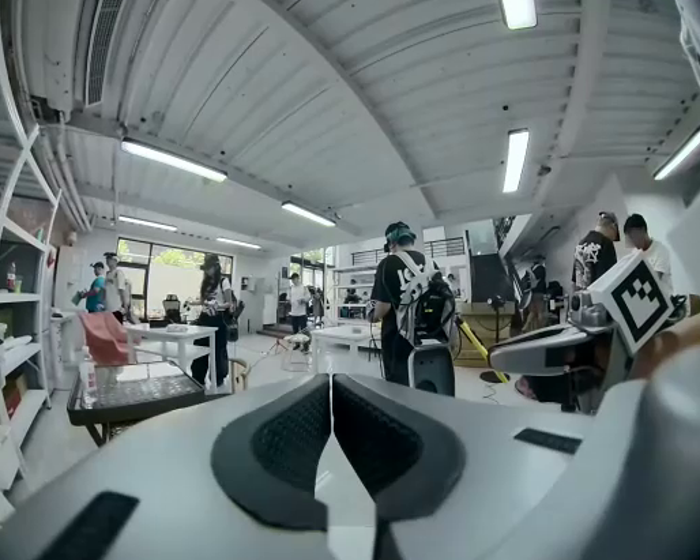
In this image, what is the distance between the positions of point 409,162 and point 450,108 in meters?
0.903

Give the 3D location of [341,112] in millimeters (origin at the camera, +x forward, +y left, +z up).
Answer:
(1704, 57, 1665)

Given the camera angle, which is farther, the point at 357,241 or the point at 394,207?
the point at 357,241

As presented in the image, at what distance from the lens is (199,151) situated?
194.4 centimetres

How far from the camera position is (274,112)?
1621 mm

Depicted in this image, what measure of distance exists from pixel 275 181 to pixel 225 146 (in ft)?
3.267

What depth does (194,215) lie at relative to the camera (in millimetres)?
3390

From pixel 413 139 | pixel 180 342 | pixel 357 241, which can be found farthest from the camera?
pixel 357 241

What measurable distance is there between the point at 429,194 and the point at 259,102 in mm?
2950

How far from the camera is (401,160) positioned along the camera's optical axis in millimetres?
2177

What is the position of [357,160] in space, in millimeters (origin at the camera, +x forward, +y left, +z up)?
(2494, -120, 1586)

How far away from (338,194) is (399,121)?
1743 mm

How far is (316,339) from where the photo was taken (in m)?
2.194

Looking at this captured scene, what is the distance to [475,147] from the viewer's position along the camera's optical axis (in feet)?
6.936

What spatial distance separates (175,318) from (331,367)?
4.182 m

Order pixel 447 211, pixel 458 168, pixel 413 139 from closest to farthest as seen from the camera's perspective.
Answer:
pixel 413 139 < pixel 458 168 < pixel 447 211

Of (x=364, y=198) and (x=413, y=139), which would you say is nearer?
(x=413, y=139)

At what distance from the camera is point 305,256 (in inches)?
196.59

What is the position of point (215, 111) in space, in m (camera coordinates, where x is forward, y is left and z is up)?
(1.441, 1.297, 1.699)

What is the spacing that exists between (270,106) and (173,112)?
1.032 m

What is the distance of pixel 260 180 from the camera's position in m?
2.772

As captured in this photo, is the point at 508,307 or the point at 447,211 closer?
the point at 508,307

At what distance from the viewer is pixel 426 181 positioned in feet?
9.190
